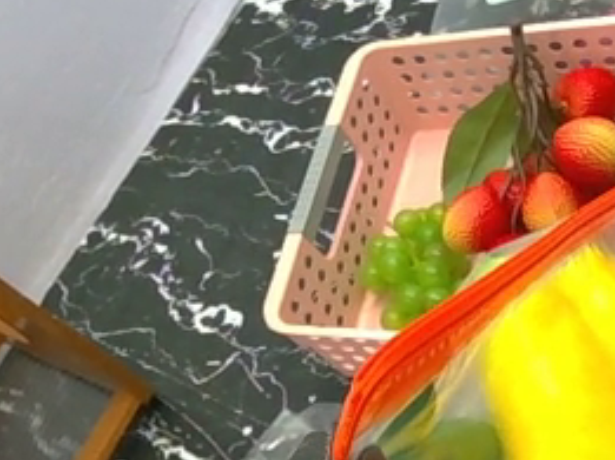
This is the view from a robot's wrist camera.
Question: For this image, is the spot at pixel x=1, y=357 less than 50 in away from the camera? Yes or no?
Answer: Yes

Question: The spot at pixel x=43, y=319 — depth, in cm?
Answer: 55.9 cm or so.

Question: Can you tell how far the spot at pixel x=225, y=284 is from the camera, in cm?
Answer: Looks like 67.7 cm.

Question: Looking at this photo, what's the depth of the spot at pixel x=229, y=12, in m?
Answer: That's 0.862 m.

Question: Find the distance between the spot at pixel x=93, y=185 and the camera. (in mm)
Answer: The spot at pixel x=93, y=185 sits about 799 mm away.

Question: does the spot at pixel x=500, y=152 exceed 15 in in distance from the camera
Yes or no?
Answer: Yes

